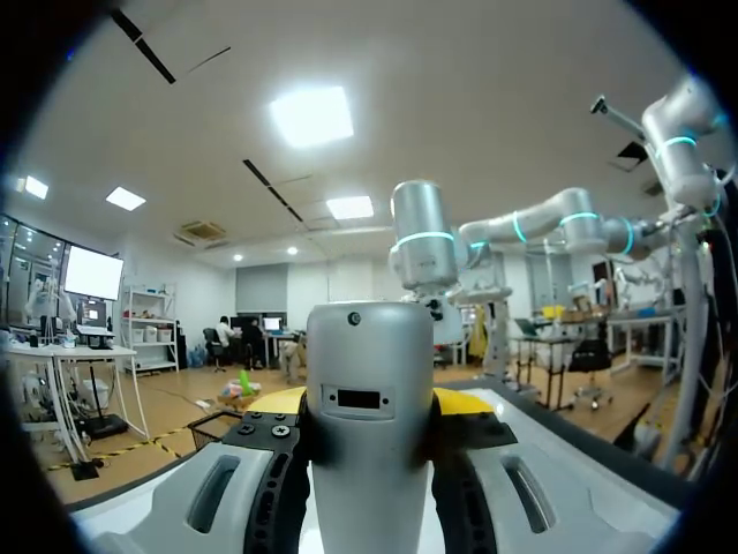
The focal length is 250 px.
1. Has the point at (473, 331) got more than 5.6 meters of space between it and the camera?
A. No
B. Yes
A.
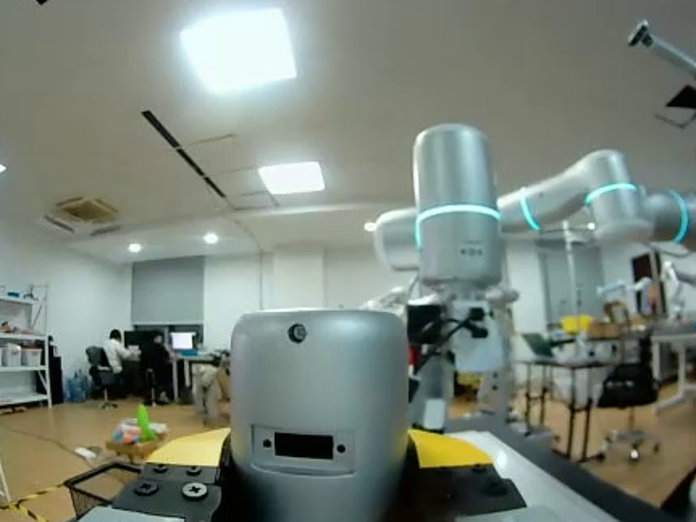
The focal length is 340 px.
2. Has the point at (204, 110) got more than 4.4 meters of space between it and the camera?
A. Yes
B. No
B.
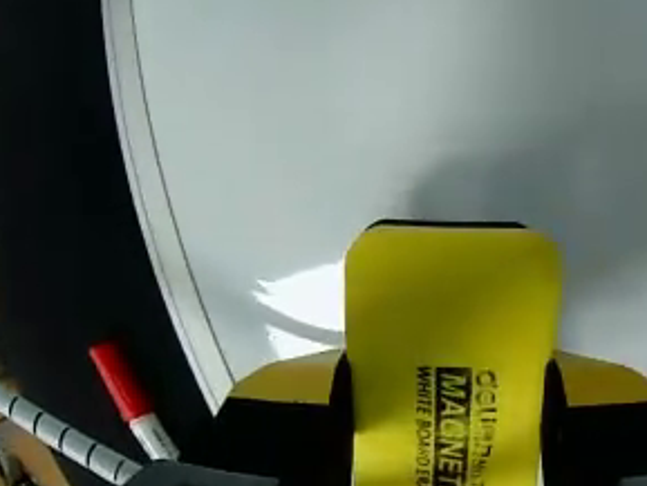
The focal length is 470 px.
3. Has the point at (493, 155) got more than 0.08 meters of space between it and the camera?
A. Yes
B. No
A.
